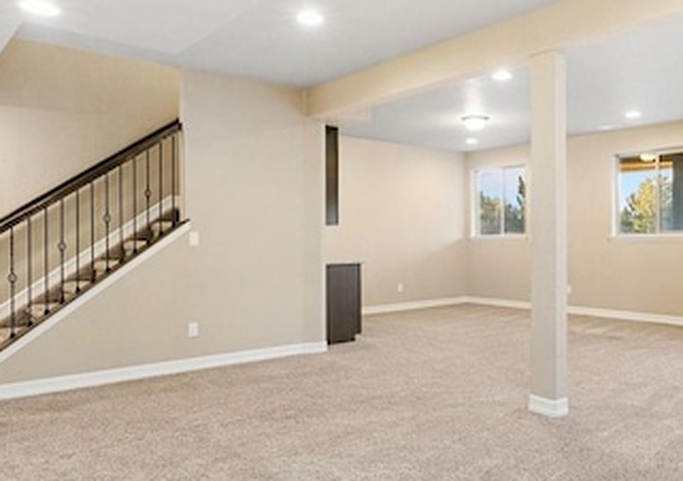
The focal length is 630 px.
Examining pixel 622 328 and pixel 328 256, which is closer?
pixel 622 328

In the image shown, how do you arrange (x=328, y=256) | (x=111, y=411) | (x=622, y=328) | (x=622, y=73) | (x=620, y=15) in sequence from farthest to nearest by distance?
(x=328, y=256) → (x=622, y=328) → (x=622, y=73) → (x=111, y=411) → (x=620, y=15)

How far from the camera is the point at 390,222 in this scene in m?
10.1

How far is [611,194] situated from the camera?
8857 millimetres

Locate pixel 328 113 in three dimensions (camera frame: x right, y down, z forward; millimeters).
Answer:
(-90, -1271, 6495)

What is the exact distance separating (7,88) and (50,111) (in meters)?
0.38

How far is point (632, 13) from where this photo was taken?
3.59m

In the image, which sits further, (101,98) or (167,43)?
(101,98)

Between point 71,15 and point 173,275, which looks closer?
point 71,15

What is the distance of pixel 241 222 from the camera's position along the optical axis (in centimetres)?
631

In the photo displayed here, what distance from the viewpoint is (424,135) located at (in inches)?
372

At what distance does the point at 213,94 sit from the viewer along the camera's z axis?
20.4ft

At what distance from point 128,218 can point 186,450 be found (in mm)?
3425

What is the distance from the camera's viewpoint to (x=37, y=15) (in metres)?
4.27

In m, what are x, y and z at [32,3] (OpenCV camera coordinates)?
(-1.75, -1.37, 4.01)

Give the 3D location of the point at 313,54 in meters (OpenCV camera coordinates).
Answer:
(-0.20, -1.56, 5.44)

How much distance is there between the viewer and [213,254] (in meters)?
6.14

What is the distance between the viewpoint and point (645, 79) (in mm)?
5905

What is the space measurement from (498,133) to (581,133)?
126 cm

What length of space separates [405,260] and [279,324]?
419cm

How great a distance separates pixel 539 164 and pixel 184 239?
10.8ft

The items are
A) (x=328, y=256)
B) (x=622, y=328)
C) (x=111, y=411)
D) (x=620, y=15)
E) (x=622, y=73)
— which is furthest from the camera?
(x=328, y=256)

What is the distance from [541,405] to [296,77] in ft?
12.7
